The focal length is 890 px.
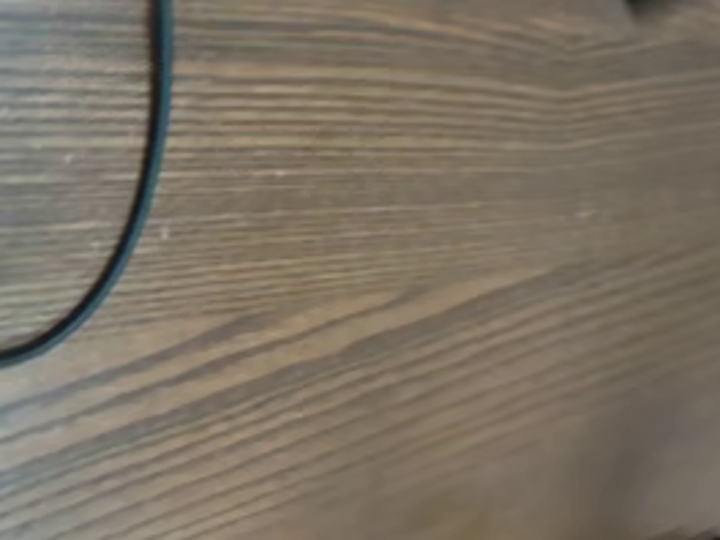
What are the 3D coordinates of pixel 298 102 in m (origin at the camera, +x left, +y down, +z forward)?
(0.020, -0.051, 0.277)

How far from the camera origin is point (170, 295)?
267 mm

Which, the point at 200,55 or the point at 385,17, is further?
the point at 385,17

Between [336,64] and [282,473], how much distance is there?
0.145 metres

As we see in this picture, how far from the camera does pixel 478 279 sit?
0.358 metres

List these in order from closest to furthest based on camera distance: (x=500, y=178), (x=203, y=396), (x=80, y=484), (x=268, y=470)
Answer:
1. (x=80, y=484)
2. (x=203, y=396)
3. (x=268, y=470)
4. (x=500, y=178)

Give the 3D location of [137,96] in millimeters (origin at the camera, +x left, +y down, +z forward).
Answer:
(61, -47, 241)

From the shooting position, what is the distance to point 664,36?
1.252 ft

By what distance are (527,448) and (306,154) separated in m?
0.203

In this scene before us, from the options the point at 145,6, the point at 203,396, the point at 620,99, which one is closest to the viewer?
the point at 145,6

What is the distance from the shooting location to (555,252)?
383 mm

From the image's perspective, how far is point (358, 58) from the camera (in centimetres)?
28.6

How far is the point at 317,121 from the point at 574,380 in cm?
20.4

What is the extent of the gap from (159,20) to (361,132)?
3.25 inches

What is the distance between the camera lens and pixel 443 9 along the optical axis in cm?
30.3

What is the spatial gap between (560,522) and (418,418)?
143mm

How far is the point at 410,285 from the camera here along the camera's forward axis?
0.334 metres

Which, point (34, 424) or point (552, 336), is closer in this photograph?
point (34, 424)

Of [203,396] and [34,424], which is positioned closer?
[34,424]

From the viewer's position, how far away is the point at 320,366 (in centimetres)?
31.7

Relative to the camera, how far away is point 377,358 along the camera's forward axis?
336 mm

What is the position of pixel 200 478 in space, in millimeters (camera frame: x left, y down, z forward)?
(55, 72, 298)

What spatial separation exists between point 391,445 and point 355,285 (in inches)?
3.07
